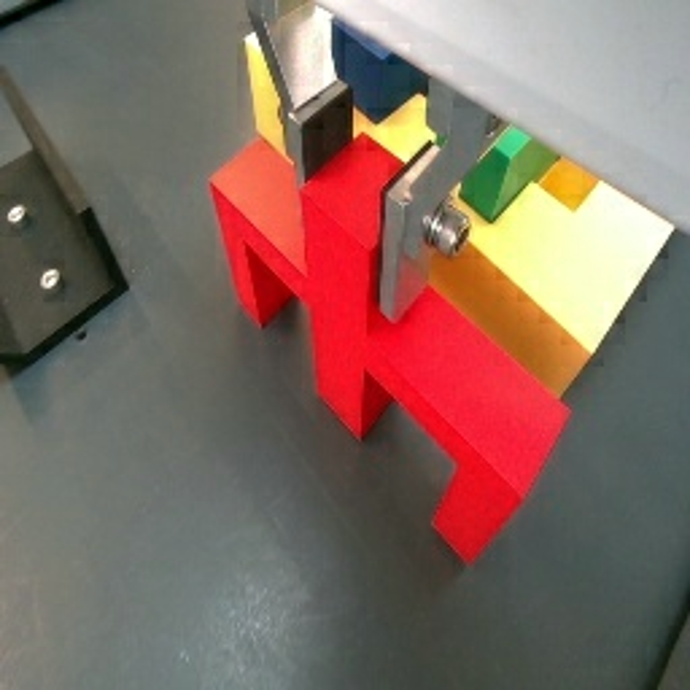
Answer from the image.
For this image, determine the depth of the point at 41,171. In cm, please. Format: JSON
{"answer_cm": 27.3}

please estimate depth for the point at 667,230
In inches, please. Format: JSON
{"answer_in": 7.5}

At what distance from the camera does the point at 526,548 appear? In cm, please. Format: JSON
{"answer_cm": 18.7}

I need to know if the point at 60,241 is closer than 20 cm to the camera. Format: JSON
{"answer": false}

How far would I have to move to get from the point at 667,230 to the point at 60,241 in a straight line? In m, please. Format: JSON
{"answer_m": 0.322}

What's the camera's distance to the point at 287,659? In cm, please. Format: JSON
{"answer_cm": 16.9}

